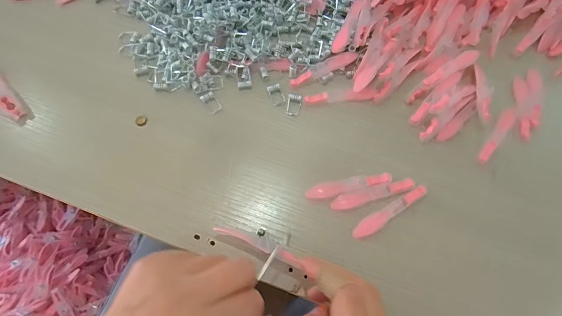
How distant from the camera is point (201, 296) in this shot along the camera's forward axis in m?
0.197

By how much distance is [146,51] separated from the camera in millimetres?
356

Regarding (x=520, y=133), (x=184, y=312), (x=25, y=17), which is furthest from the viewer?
(x=25, y=17)

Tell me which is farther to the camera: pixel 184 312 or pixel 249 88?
pixel 249 88

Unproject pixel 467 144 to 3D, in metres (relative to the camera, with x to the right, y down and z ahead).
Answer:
(0.182, -0.013, 0.330)

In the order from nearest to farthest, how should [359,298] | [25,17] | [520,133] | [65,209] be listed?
[359,298], [520,133], [25,17], [65,209]

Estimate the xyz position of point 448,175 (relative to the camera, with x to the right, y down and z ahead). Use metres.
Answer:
(0.164, 0.017, 0.331)

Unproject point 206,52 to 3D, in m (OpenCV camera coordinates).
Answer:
(-0.076, -0.108, 0.346)

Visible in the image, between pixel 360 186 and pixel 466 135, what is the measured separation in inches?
4.91

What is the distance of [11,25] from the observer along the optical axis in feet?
1.219

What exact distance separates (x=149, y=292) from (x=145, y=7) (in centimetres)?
31.2

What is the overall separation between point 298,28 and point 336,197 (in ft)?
0.643

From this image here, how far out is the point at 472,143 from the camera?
1.083 feet

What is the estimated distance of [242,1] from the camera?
14.70 inches

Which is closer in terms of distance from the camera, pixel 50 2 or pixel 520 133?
pixel 520 133

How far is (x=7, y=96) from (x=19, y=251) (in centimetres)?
48.8

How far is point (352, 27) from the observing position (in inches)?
14.05

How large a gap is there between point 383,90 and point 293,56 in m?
0.101

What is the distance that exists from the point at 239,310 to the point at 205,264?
3.6 centimetres

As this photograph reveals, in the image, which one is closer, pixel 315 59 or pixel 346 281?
pixel 346 281

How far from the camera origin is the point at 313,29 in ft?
1.242

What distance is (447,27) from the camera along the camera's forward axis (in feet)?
1.223

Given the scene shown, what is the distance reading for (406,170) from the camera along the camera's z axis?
1.119ft
